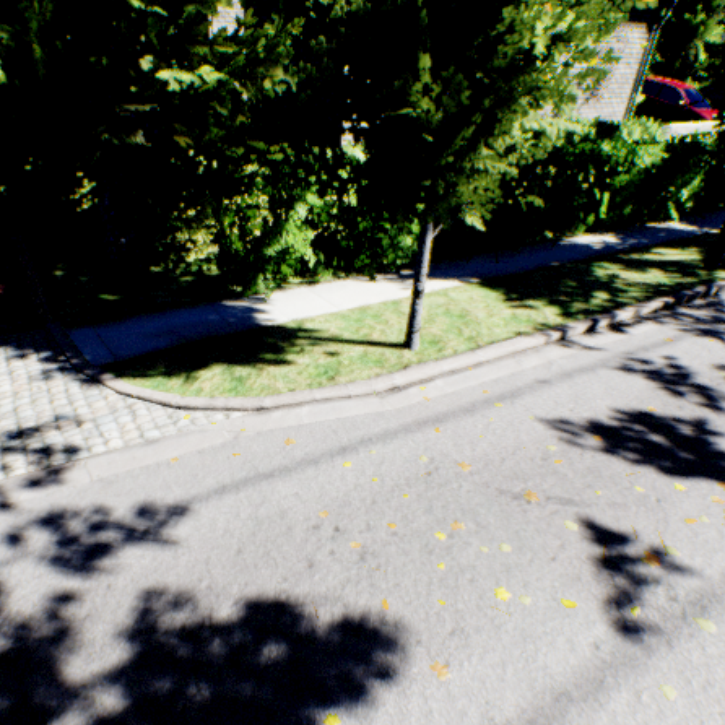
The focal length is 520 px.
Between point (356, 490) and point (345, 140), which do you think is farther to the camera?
point (345, 140)

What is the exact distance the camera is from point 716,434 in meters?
5.85

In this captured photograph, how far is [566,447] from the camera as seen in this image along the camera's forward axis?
17.8ft

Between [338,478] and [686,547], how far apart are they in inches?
111

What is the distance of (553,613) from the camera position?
3.62m

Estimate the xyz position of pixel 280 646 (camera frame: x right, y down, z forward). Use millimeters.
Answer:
(-534, 1843, 3148)

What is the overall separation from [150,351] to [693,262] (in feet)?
33.5

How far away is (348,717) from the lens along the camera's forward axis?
9.21 ft

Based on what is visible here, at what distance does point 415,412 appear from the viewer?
5826mm

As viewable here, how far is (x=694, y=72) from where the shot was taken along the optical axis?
3171 centimetres

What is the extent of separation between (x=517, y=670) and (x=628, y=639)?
0.84 m

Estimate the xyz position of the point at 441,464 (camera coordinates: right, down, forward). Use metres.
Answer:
(0.73, 0.99, 5.02)

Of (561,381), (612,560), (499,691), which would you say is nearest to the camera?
(499,691)

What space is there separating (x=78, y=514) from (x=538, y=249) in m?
10.1

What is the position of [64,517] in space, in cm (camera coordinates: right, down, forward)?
(-246, 128, 391)

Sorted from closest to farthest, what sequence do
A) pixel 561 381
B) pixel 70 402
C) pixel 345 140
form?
pixel 70 402, pixel 561 381, pixel 345 140

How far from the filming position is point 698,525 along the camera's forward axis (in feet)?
15.0

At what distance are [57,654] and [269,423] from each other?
2868 mm

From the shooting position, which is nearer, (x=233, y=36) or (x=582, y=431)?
(x=582, y=431)

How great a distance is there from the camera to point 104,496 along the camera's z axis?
418cm

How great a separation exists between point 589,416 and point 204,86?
720 cm

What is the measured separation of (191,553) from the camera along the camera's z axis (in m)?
3.73

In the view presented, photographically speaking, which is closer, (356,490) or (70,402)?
(356,490)
